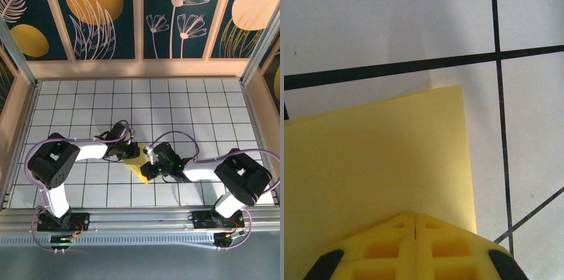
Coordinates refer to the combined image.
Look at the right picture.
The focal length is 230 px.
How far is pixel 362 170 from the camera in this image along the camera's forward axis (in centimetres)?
7.7

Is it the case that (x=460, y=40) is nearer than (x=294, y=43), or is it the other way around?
(x=294, y=43)

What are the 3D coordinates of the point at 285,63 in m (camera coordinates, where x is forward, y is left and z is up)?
(0.061, 0.039, 0.021)

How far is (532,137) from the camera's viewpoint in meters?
0.144

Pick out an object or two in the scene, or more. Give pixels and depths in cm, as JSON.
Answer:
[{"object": "sheet", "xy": [352, 169], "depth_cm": 7.5}]

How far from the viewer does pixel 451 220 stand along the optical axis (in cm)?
10.7

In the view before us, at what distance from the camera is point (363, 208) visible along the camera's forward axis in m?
0.079

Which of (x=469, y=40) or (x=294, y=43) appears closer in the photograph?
(x=294, y=43)

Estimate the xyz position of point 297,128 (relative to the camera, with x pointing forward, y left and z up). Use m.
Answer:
(0.064, 0.036, 0.003)

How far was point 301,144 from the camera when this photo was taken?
65 millimetres

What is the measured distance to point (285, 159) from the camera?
0.063m

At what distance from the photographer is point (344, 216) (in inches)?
2.96

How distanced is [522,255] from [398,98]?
13.6cm

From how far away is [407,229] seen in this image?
76 millimetres

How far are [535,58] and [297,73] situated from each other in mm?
127

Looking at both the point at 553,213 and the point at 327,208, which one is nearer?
the point at 327,208

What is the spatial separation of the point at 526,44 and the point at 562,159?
0.294 ft

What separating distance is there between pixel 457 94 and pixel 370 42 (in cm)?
4.3
